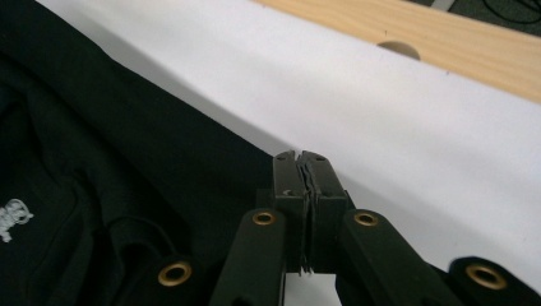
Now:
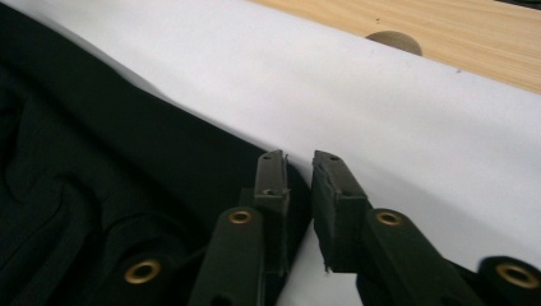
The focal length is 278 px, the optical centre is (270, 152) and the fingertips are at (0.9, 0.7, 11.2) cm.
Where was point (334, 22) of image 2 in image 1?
[350, 32]
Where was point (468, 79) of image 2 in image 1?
[455, 79]
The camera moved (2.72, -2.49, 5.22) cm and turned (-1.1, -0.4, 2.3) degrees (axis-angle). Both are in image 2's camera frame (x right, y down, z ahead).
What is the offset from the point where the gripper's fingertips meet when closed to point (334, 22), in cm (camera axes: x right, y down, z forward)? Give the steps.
In image 1: (350, 32)
Lens distortion: small
With the camera's turn undone = (350, 32) rotated by (1.1, 0.4, -2.3) degrees = (348, 22)
Shift in x = 348 − 334 = 14 px
Pixels from centre = 348 − 270 = 78 px
Depth = (focal length × move right − pixels from centre × move ahead) ÷ shift = (278 × 2.72 − 78 × 5.22) ÷ 14 = (756.16 − 407.16) ÷ 14 = 349 ÷ 14 = 24.9 cm
Right of the camera ≈ 5.8 cm
Down from the camera ≈ -11.8 cm
Offset = (right, down, depth) − fingertips = (5.8, -11.8, 24.9) − (0.9, 0.7, 11.2) = (4.9, -12.5, 13.7) cm
Between the fingers? no
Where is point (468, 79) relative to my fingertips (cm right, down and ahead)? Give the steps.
In image 1: (455, 79)
Lens distortion: small
With the camera's turn undone = (455, 79) rotated by (1.1, 0.4, -2.3) degrees = (456, 65)
Shift in y = 65 − 79 = -14 px
Pixels from centre = 65 − 152 = -87 px
Depth = (focal length × move down − pixels from centre × move ahead) ÷ shift = (278 × (-2.49) − (-87) × 5.22) ÷ (-14) = (-692.22 − (-454.14)) ÷ (-14) = -238.08 ÷ (-14) = 17.0 cm
Right of the camera ≈ 12.3 cm
Down from the camera ≈ -4.5 cm
Offset = (right, down, depth) − fingertips = (12.3, -4.5, 17.0) − (0.9, 0.7, 11.2) = (11.4, -5.2, 5.8) cm
Between the fingers? no
